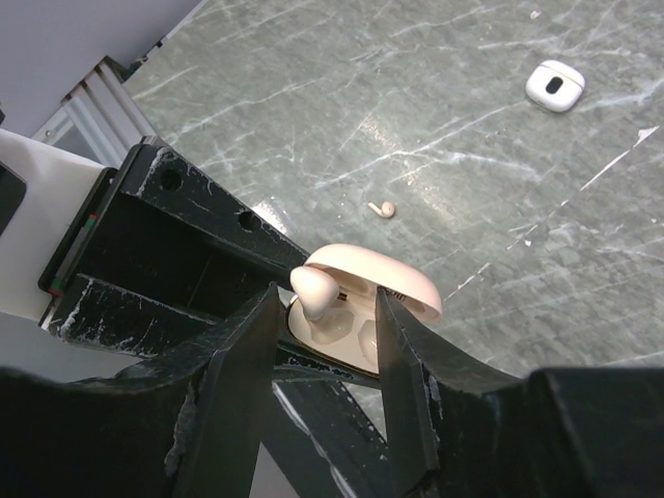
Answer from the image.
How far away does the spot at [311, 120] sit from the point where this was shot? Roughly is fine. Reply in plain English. The spot at [311, 120] appears at a camera distance of 50 centimetres.
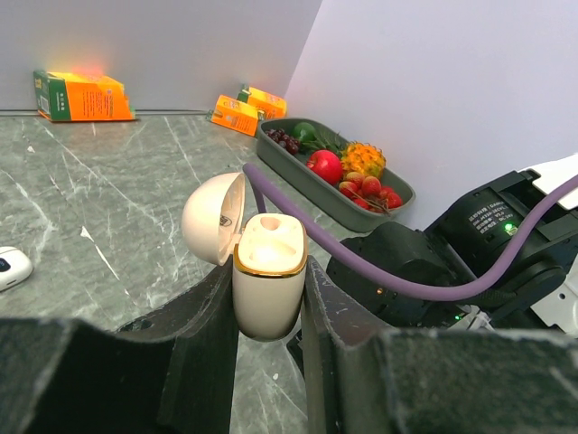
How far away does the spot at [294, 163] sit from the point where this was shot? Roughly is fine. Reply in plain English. The spot at [294, 163] appears at a camera distance of 69 centimetres.
